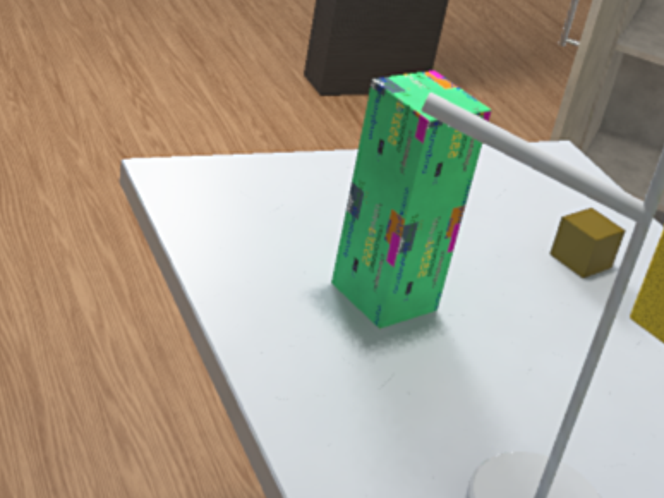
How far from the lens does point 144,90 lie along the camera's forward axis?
2733 mm

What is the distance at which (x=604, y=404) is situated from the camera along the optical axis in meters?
0.908

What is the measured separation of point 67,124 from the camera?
2.522 metres

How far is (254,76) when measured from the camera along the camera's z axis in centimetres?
291.1

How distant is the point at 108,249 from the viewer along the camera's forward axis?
213.7 centimetres

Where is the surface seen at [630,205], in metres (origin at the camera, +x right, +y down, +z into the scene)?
(0.180, -0.027, 0.643)

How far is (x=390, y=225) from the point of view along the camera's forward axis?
90.2 cm

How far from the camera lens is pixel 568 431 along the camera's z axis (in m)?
0.738

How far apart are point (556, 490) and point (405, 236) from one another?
0.241 meters

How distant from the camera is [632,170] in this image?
215.9 cm

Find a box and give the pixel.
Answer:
(405,200)

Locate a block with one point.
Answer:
[587, 242]

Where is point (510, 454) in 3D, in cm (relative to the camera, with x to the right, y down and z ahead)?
(13.6, 15.6, 81.7)
